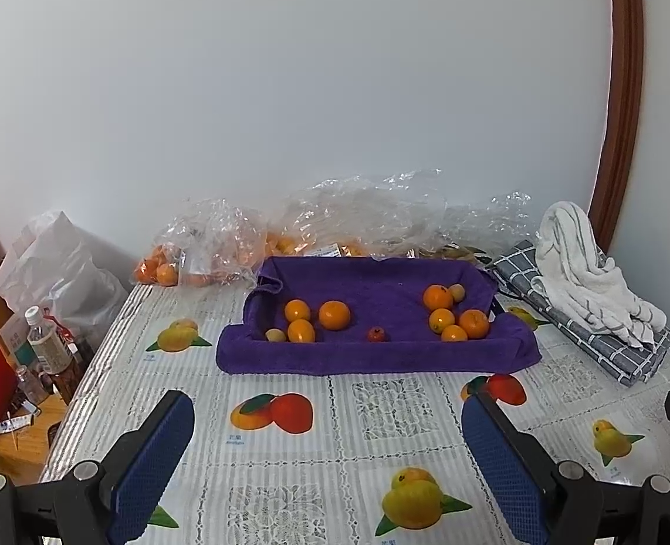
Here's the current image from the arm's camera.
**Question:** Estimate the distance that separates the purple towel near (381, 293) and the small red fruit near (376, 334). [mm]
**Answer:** ~119 mm

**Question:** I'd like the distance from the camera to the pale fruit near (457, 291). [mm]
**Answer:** ~507 mm

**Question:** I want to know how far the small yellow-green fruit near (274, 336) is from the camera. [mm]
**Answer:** ~413 mm

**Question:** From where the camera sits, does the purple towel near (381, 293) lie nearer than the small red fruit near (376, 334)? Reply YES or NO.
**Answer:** NO

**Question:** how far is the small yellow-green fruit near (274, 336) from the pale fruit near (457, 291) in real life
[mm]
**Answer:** ~271 mm

